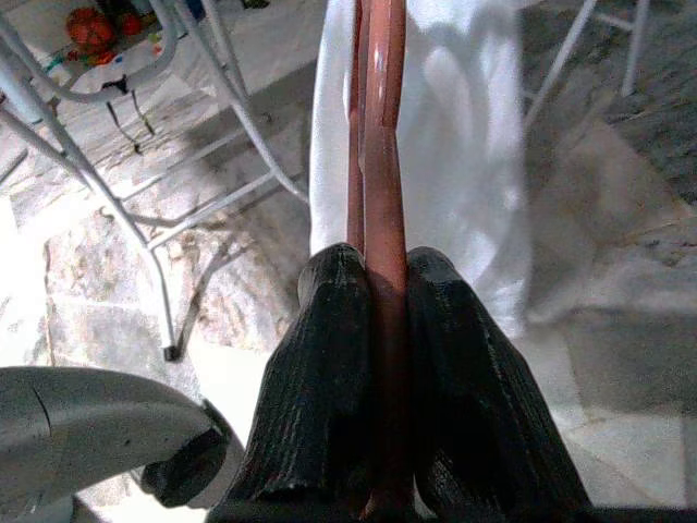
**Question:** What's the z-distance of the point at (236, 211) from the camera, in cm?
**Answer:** ~111.2cm

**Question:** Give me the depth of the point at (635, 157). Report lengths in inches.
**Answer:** ~36.7in

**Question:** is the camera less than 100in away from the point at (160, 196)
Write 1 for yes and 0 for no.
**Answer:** 1

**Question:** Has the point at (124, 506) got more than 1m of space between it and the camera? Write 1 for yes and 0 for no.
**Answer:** 0

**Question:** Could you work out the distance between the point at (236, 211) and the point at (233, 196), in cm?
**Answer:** ~17.2cm

